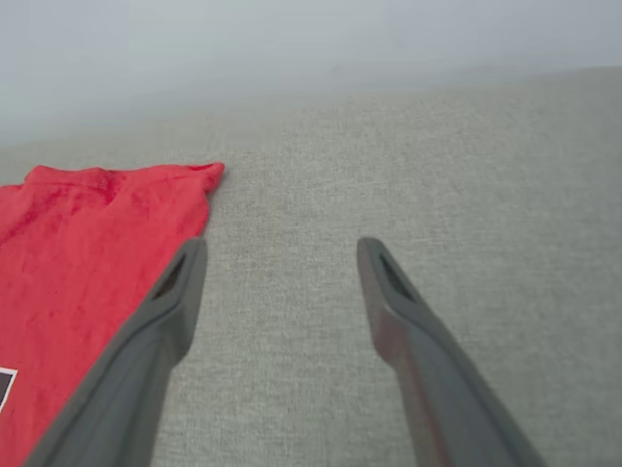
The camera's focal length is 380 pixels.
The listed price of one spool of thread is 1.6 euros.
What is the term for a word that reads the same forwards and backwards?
A palindrome
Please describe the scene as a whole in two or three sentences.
A flat, grey, textured surface fills most of the view, with a pale, smooth area behind it at the top. A red cloth lies at the left, partly out of view, and a small white patch with a dark centre is visible at the left edge. The rest of the surface is bare.
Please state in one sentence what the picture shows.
The picture shows a piece of red fabric lying on the left side of a grey, textured surface.
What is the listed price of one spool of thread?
The listed price is 1.6 euros.
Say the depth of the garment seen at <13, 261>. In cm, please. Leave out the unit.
23.8
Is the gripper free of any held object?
Yes, the gripper is not holding anything.
